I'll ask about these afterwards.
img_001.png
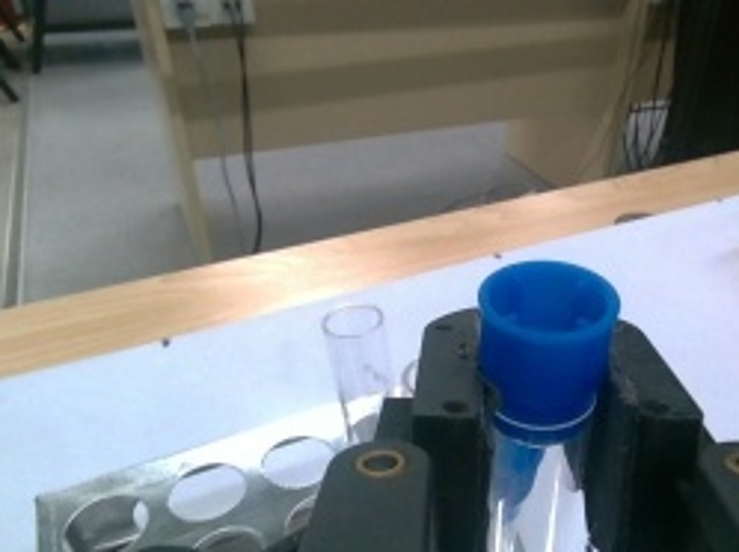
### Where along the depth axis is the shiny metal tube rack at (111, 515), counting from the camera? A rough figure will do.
154 mm

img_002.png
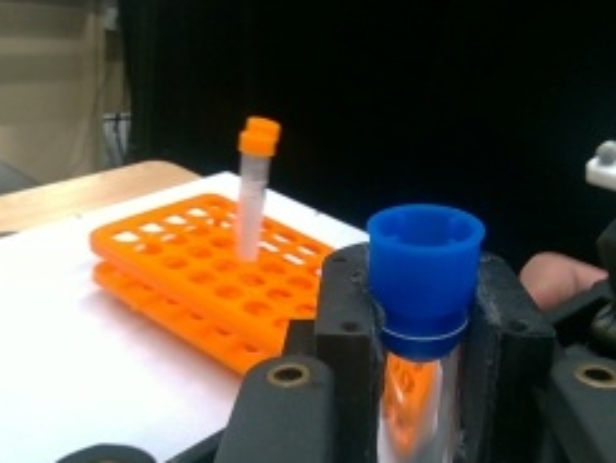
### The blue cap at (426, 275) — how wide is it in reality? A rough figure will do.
18 mm

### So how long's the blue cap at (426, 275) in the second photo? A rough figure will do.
27 mm

